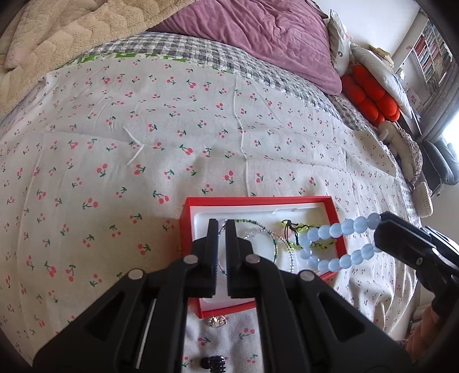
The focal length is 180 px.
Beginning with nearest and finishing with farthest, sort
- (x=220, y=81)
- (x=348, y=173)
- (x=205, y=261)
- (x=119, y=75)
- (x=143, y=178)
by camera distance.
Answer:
(x=205, y=261)
(x=143, y=178)
(x=119, y=75)
(x=220, y=81)
(x=348, y=173)

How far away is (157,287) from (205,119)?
221 mm

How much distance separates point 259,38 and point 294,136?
40.2cm

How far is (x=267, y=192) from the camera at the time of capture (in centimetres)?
23.6

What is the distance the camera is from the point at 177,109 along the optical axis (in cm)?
23.2

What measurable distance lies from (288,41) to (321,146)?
17.34 inches

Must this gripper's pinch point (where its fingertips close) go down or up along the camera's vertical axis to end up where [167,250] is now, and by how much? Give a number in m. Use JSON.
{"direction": "down", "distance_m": 0.030}

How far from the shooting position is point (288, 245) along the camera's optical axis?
16.2 cm

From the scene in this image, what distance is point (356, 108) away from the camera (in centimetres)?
64.8

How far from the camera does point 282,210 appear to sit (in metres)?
0.176

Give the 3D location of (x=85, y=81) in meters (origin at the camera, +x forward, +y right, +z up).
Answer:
(0.207, -0.244, 0.177)

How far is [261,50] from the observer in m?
0.447

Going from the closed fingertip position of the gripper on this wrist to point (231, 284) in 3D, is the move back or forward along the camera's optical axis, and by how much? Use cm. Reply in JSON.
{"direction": "back", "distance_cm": 6.5}

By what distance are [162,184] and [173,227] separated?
0.047 m

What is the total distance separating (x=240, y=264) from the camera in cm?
7.4

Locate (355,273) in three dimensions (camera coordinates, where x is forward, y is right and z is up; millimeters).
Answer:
(210, 234, -161)

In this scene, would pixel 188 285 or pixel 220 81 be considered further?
pixel 220 81

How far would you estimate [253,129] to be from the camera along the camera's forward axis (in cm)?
26.8

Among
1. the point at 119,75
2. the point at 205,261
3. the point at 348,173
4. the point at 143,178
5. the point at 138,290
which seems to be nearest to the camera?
the point at 138,290

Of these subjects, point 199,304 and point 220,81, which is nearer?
point 199,304

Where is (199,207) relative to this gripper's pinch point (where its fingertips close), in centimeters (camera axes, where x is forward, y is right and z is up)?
(1.4, -1.8, 1.2)

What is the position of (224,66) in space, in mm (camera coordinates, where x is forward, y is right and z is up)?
(309, 5, 235)

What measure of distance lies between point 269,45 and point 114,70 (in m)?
0.488

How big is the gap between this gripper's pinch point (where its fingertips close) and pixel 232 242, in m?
0.040

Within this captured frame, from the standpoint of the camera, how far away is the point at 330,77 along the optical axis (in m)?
0.536

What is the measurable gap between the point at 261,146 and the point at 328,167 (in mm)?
164

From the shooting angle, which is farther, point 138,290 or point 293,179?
point 293,179
